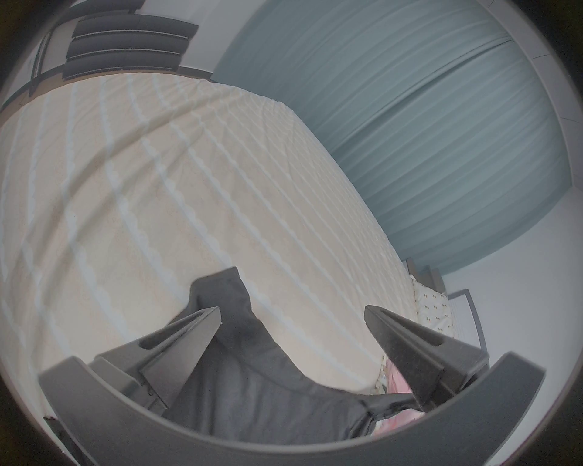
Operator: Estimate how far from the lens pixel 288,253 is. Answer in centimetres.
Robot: The depth of pixel 288,253 is 30.7 centimetres.
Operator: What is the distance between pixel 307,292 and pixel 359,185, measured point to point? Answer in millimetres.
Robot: Pixel 307,292 and pixel 359,185 are 1220 millimetres apart.
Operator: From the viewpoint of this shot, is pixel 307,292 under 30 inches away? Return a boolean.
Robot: True
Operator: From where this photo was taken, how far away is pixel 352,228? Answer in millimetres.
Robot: From the viewpoint of this photo, pixel 352,228 is 604 millimetres away.
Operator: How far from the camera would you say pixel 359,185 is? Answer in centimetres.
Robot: Pixel 359,185 appears at a camera distance of 124.9 centimetres.
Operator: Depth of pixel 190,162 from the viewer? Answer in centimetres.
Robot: Seen from the camera, pixel 190,162 lies at a depth of 24.0 centimetres.
